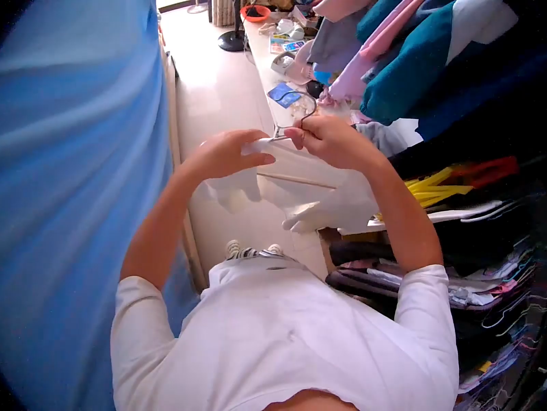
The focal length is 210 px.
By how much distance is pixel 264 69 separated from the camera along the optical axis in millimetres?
1101

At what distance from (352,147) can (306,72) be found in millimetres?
1102

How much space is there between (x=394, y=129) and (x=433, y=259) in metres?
0.877

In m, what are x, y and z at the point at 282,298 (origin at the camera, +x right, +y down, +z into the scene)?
(0.012, 0.128, 0.270)

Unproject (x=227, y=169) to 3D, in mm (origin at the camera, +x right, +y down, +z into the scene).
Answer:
(-66, -51, 297)

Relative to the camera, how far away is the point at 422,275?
0.233 metres

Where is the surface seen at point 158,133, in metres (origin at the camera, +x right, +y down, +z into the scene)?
(-0.444, -0.277, 0.690)

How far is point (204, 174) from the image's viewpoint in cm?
28.4

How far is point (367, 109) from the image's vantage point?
43.2 centimetres

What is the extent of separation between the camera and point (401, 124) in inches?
35.21

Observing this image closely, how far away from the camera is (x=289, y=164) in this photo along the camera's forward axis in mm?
370

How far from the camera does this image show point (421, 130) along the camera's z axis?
1.188 ft

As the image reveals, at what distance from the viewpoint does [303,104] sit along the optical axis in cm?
106.5

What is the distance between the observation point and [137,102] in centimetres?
55.0
